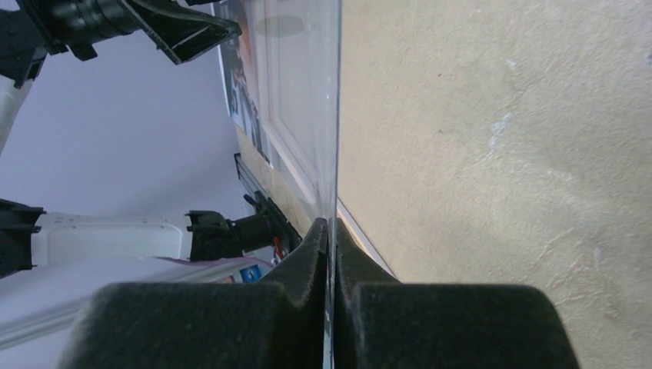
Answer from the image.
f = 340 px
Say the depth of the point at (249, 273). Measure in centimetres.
94.2cm
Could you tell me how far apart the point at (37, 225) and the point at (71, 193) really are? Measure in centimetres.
31.5cm
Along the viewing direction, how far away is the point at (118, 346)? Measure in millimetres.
31mm
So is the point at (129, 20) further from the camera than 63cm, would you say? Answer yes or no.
No
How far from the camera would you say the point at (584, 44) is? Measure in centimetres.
11.1cm
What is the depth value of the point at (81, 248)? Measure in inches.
17.9in
